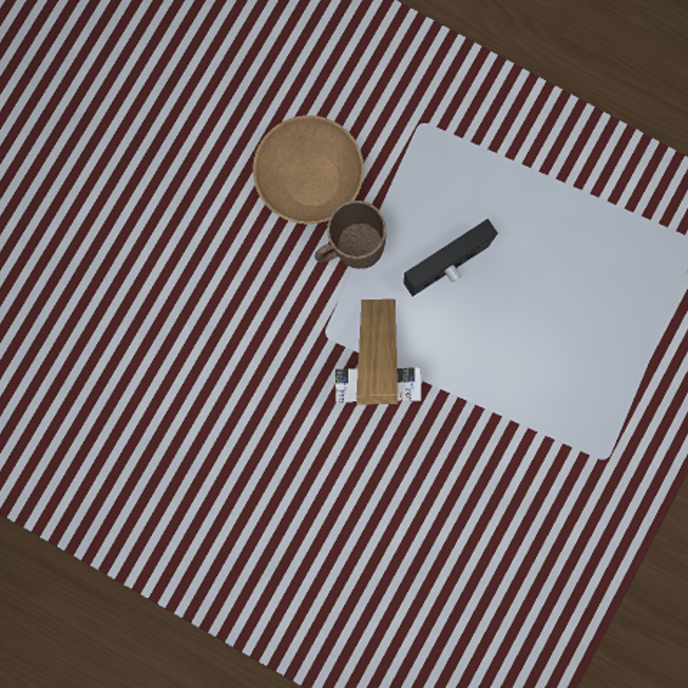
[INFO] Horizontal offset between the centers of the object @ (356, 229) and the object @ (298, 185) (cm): 13 cm
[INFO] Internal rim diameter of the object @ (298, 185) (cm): 16 cm
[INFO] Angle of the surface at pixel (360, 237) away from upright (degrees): 90°
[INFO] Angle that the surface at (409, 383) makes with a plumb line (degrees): 90°
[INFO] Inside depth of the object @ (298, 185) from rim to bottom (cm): 5 cm
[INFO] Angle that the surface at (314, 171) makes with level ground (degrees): 0°
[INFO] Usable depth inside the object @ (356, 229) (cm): 10 cm
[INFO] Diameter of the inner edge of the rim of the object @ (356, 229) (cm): 8 cm
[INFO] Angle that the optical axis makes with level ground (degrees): 84°
